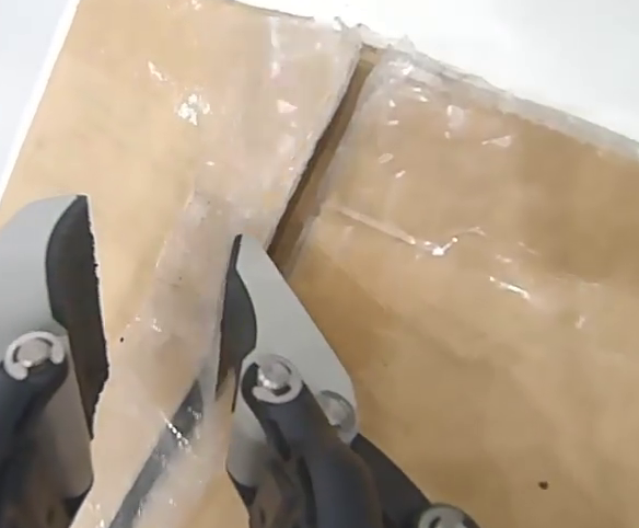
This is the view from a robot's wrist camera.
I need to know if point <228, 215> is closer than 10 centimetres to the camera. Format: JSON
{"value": false}
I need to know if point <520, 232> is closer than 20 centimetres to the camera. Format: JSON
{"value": true}
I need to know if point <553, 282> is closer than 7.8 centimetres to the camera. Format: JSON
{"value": false}
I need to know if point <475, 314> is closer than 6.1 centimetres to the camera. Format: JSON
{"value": false}
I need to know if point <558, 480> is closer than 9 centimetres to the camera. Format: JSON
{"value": false}
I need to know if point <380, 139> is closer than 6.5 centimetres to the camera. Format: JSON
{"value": false}
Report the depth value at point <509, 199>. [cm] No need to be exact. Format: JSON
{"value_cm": 12}
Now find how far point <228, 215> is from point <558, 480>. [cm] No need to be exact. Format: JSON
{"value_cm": 9}
